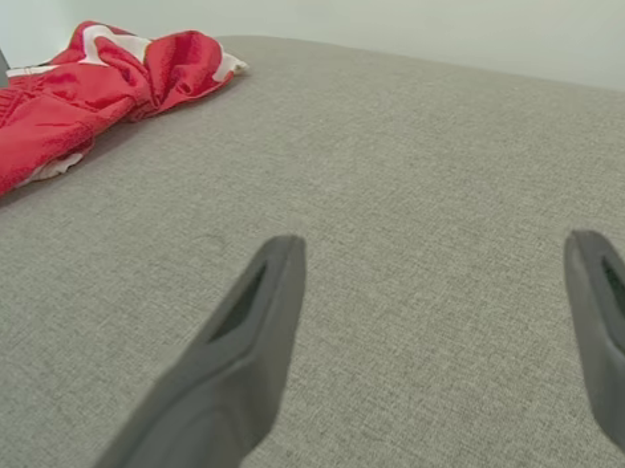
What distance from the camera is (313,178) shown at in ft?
1.22

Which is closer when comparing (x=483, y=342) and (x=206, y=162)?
(x=483, y=342)

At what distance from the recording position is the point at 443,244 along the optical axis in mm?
294

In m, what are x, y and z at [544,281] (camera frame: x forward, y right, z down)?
(0.258, 0.096, 0.020)

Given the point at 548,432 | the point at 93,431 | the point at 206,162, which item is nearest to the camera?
the point at 548,432

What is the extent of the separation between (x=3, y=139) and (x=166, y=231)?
0.15 m

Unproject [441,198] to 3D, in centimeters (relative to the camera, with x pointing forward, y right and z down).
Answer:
(32.5, 6.5, -1.9)

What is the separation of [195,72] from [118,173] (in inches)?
4.35

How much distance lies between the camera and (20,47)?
1.22 metres

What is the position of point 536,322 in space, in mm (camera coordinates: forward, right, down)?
(242, 86, 35)

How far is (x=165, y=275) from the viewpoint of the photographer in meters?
0.34

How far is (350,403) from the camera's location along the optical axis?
0.24 m

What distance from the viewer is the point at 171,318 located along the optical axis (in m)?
0.31

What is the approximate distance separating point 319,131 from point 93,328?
17.8 centimetres

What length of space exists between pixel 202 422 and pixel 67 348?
25.6cm

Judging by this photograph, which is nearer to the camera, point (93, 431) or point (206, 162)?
point (93, 431)

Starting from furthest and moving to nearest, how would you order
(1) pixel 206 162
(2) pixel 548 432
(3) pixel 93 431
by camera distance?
(1) pixel 206 162, (3) pixel 93 431, (2) pixel 548 432

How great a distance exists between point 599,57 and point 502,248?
1.269 ft

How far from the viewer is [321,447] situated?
23.1 centimetres

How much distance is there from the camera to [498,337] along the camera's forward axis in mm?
242

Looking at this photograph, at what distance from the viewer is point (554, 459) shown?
19.7 cm

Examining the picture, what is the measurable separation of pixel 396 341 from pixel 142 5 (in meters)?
0.91
